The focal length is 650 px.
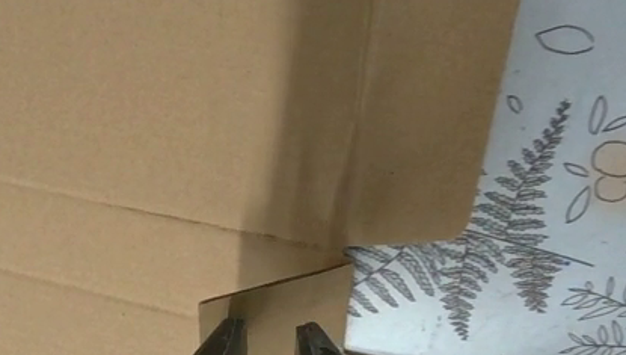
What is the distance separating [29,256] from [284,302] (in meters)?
0.086

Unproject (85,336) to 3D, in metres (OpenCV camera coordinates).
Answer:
(-0.071, 0.049, 0.194)

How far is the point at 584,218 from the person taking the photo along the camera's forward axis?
145 mm

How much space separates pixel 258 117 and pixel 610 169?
77 millimetres

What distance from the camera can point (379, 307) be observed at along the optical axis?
0.165 meters

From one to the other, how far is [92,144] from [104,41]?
1.07 inches

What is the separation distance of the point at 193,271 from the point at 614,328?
0.346ft

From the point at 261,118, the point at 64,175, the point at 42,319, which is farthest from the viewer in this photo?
the point at 42,319

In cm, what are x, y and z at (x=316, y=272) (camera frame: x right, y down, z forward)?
(0.0, 2.3, 15.9)

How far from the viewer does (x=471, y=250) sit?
0.506 ft

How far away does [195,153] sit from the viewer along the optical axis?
163 mm

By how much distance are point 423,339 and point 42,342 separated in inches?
4.75

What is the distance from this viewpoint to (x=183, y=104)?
159 mm

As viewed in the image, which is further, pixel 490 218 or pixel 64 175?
pixel 64 175

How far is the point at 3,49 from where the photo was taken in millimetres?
167

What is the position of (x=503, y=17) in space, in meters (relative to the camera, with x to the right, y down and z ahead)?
(0.037, -0.031, 0.134)

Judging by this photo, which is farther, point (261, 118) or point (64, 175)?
point (64, 175)

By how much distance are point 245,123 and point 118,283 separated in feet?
0.212

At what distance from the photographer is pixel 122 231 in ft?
0.581

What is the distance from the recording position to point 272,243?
0.166 metres

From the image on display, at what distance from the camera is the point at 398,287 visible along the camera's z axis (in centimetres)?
16.2

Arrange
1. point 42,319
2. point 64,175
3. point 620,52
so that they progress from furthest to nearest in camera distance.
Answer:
point 42,319
point 64,175
point 620,52
